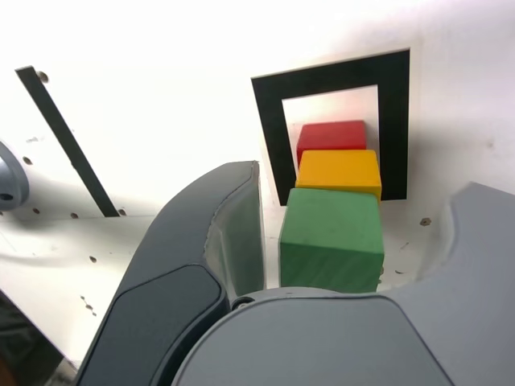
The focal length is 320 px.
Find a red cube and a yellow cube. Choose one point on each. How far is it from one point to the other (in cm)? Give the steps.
Red cube: pixel (327, 136), depth ≈ 19.7 cm
Yellow cube: pixel (351, 170), depth ≈ 15.5 cm
Offset in the image plane ≈ 2.5 cm
Depth offset = 19.7 - 15.5 = 4.2 cm
Straight-line distance = sqrt(offset in the image plane^2 + depth offset^2) = sqrt(2.5^2 + 4.2^2) = 4.9 cm
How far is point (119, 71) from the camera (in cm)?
23.0
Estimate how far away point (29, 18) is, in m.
0.223
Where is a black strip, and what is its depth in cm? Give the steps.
Position in the image: (27, 75)
Edge pixels: (23, 68), (112, 216)
Span in the image = sqrt((112 - 23)^2 + (216 - 68)^2) = 173 px
Physical span ≈ 14.9 cm
Distance = focal length * physical span / span in the image = 320 * 14.9 / 173 = 27.6 cm
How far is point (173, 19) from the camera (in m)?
0.201
